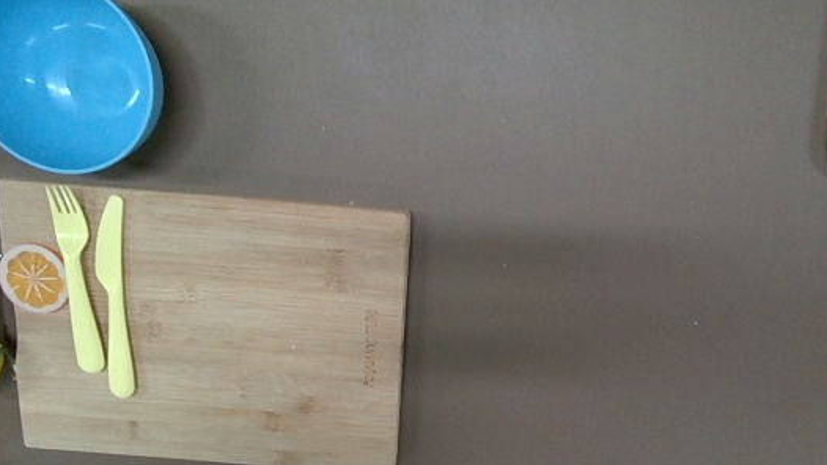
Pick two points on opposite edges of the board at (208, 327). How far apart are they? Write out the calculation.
Physical size ≈ 32.2 cm
Edge pixels: (16, 313), (403, 343)
Size in the image = sqrt((403 - 16)^2 + (343 - 313)^2) = 388 px
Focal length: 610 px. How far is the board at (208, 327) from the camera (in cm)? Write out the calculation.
Distance from the camera = focal length * physical size / size in the image = 610 * 32.2 / 388 = 50.6 cm
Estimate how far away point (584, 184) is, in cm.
49.9
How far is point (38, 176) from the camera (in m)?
0.488
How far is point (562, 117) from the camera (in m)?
0.486
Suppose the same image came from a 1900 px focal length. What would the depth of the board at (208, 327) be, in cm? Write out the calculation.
Distance from the camera = focal length * physical size / size in the image = 1900 * 32.2 / 388 = 157.7 cm
